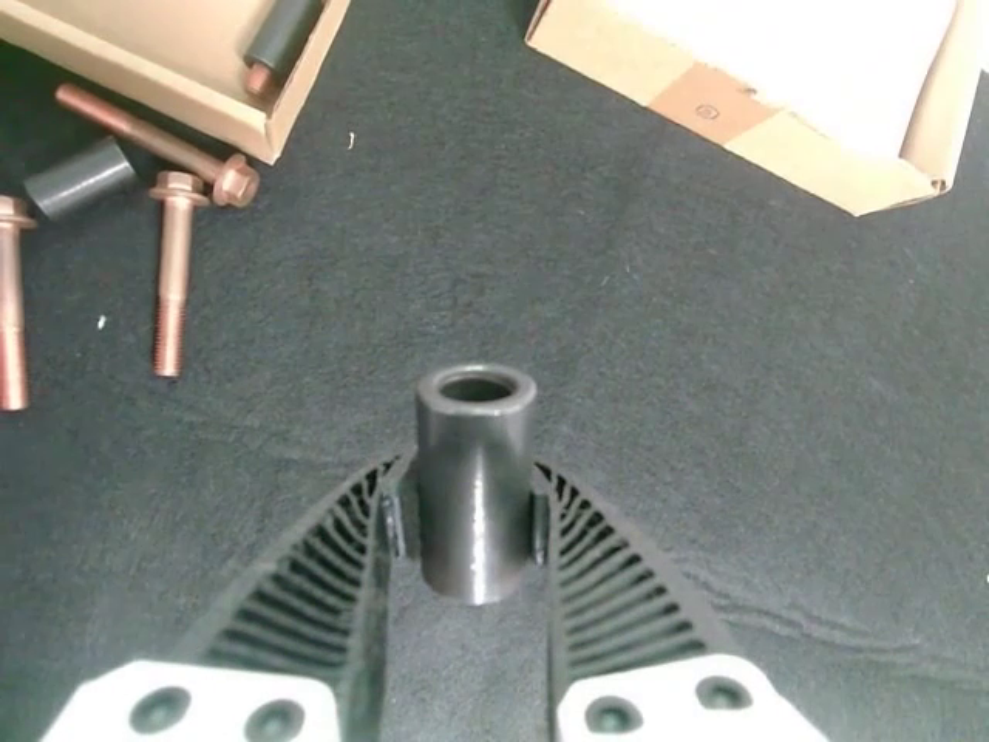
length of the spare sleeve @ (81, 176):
0.034 meters
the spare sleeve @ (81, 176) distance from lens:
0.244 meters
